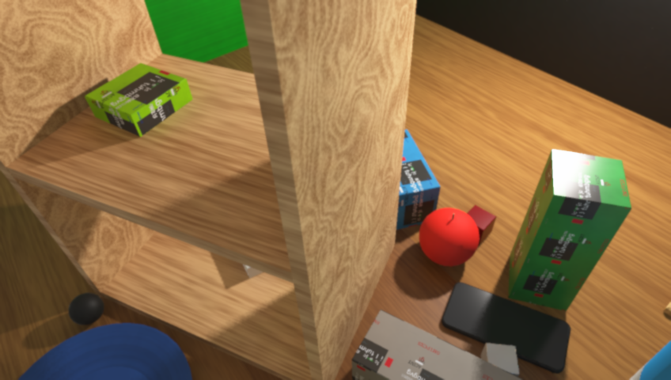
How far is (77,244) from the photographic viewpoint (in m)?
0.541

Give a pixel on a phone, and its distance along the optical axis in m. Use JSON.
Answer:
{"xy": [508, 326], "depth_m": 0.548}

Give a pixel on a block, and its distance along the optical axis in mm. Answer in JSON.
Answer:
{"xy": [502, 357], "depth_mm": 498}

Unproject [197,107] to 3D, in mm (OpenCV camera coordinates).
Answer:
(-151, -90, 495)

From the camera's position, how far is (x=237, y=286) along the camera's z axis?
595 mm

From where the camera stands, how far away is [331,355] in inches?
18.50

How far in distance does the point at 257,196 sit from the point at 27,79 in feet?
0.836

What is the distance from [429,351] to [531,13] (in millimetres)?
750

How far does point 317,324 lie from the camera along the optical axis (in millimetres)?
390

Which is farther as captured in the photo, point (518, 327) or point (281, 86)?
point (518, 327)

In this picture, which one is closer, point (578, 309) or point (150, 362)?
point (150, 362)

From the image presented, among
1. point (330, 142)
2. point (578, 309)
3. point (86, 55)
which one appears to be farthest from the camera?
point (578, 309)

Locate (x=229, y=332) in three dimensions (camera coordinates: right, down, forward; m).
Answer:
(-0.129, 0.172, 0.550)

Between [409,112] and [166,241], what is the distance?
19.48 inches

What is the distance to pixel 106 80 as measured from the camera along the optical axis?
51.6 centimetres

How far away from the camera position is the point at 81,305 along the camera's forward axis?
55.7 centimetres

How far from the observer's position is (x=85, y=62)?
0.486 meters

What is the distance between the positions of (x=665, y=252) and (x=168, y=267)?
68.3 centimetres

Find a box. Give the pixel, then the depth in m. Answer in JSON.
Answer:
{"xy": [139, 98], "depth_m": 0.462}

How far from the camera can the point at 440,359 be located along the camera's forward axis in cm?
45.9
